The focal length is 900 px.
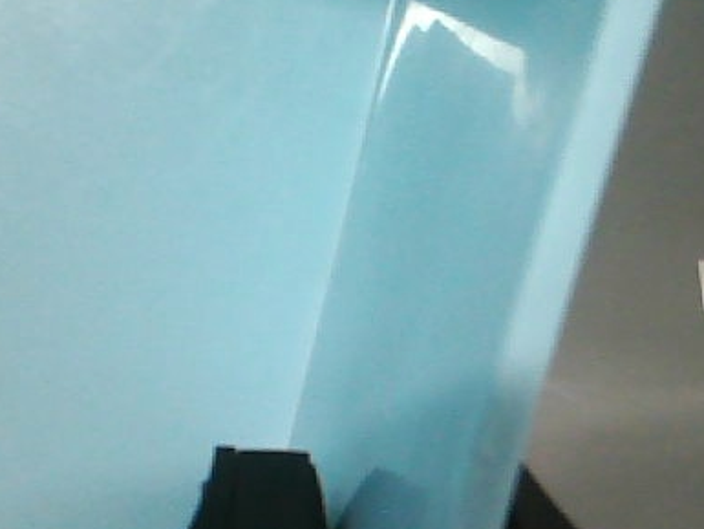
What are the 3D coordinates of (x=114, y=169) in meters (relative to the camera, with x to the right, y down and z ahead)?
(-0.044, -0.018, 0.169)

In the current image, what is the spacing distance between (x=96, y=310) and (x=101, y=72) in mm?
44

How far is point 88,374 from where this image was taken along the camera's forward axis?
172 millimetres

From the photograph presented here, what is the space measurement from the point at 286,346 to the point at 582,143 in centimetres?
10.4

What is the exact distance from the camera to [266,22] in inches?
6.77

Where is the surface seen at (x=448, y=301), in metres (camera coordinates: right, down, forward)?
(0.011, 0.004, 0.105)

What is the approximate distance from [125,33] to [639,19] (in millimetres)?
110

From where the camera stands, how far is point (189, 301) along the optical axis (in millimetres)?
175

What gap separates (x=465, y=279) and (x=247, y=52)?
8.9 cm

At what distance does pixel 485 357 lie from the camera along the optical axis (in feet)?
0.292

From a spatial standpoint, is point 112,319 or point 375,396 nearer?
point 375,396

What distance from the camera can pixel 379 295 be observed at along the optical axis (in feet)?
0.462

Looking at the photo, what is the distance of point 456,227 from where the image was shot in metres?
0.110

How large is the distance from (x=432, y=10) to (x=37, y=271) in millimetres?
85

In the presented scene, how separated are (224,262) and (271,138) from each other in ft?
0.084

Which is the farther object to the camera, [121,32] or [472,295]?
[121,32]

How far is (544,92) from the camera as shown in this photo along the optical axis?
0.095m

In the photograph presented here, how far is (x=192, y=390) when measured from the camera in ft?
0.580

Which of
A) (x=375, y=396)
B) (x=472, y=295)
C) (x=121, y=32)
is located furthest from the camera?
(x=121, y=32)

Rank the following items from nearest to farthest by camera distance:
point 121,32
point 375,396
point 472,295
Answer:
1. point 472,295
2. point 375,396
3. point 121,32

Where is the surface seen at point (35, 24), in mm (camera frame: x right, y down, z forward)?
(-56, -43, 163)

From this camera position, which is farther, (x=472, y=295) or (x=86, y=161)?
(x=86, y=161)

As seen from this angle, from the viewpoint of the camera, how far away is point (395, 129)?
158mm
